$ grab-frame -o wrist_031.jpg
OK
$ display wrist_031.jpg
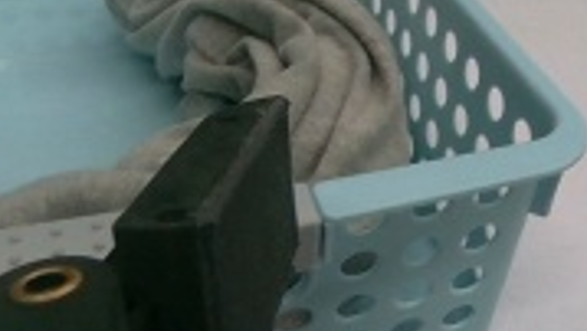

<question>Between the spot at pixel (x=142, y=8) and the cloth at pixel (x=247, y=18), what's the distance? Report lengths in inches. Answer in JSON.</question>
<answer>{"answer_in": 3.2}</answer>
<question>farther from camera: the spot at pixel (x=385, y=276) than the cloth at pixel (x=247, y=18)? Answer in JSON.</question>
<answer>{"answer": false}</answer>
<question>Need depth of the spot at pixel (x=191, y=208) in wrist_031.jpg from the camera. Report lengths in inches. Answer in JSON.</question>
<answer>{"answer_in": 3.2}</answer>
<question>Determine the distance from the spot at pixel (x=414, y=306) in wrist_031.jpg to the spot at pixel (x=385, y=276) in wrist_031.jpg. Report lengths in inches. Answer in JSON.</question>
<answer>{"answer_in": 0.7}</answer>
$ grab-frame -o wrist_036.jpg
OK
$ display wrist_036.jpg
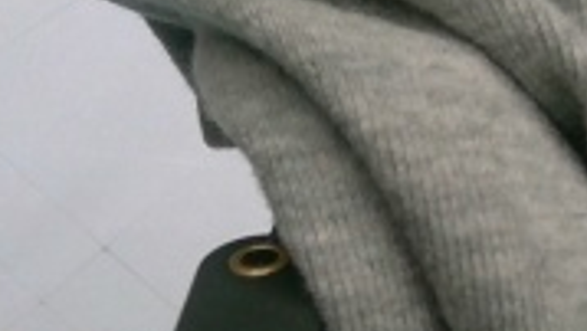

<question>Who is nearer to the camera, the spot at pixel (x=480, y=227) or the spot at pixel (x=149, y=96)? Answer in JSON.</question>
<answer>{"answer": "spot at pixel (x=480, y=227)"}</answer>
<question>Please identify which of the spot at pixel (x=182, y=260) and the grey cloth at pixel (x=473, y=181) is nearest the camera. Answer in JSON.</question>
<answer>{"answer": "grey cloth at pixel (x=473, y=181)"}</answer>
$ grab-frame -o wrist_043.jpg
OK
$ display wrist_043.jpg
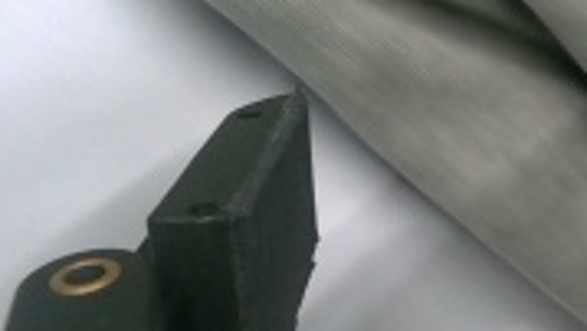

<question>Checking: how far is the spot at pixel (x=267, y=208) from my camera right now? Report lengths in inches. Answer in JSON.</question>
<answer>{"answer_in": 3.4}</answer>
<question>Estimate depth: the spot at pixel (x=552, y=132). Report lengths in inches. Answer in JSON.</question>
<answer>{"answer_in": 4.4}</answer>
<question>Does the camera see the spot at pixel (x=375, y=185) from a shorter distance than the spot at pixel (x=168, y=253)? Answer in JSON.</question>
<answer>{"answer": false}</answer>
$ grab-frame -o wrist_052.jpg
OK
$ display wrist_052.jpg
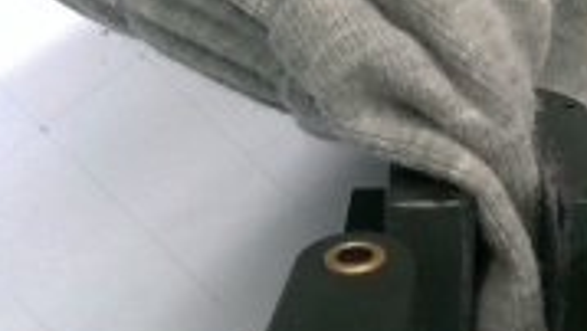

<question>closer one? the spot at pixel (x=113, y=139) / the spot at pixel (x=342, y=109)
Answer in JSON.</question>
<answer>{"answer": "spot at pixel (x=342, y=109)"}</answer>
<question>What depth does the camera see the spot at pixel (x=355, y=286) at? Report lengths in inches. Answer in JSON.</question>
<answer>{"answer_in": 2.9}</answer>
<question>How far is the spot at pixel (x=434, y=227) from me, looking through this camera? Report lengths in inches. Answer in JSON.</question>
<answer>{"answer_in": 3.4}</answer>
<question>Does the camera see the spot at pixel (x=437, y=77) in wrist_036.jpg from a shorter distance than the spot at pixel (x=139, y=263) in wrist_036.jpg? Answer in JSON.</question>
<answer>{"answer": true}</answer>
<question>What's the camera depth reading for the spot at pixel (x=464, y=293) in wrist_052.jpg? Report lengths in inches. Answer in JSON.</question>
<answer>{"answer_in": 3.3}</answer>
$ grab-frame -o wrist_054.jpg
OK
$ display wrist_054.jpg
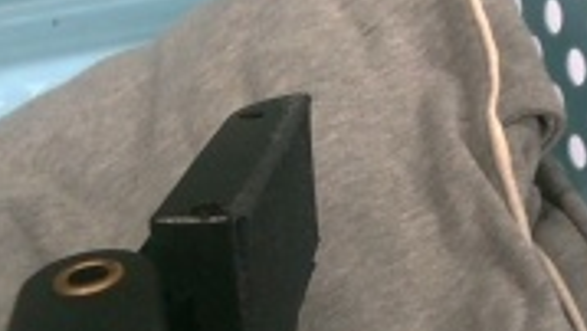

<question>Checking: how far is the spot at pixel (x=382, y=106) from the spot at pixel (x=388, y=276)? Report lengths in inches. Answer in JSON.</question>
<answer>{"answer_in": 1.7}</answer>
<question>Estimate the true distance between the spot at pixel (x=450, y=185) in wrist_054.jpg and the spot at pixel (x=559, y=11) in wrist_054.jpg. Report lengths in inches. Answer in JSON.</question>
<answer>{"answer_in": 2.0}</answer>
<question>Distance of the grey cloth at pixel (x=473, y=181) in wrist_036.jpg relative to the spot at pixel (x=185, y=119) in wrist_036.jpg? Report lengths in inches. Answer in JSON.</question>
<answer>{"answer_in": 10.8}</answer>
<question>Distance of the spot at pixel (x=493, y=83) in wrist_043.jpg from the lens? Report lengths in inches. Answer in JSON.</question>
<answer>{"answer_in": 4.5}</answer>
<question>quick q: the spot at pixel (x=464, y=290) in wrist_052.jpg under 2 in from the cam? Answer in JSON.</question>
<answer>{"answer": false}</answer>
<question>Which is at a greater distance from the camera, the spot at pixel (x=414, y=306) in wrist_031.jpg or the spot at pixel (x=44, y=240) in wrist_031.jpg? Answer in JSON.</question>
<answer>{"answer": "spot at pixel (x=414, y=306) in wrist_031.jpg"}</answer>
